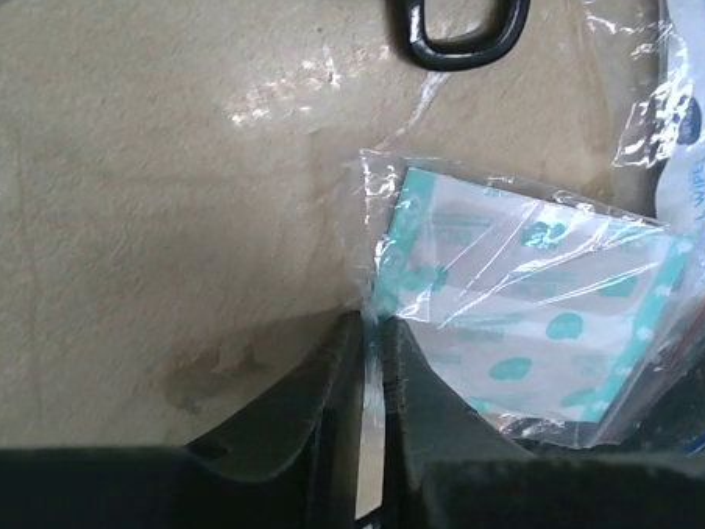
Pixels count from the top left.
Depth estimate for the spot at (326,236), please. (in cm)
Its depth is about 14.0 centimetres.

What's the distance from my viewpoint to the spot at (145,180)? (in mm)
Depth: 120 millimetres.

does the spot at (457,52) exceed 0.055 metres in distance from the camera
yes

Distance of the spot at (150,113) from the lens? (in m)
I'd say 0.116 metres.

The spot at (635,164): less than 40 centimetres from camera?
yes

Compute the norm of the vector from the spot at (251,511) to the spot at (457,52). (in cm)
My estimate is 10.9 centimetres.

